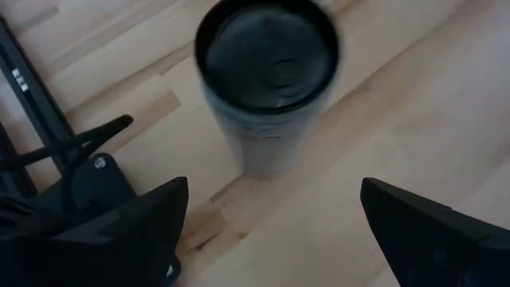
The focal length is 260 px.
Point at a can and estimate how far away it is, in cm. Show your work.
Location: (268, 45)
Edges: (203, 88), (328, 88)
Apparent size = 328 − 203 = 125 px
Actual size ≈ 4.5 cm
Depth = focal length × actual size ÷ apparent size = 260 × 4.5 ÷ 125 = 9.4 cm
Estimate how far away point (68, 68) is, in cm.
27.0
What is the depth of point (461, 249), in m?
0.061
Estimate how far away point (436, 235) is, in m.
0.068
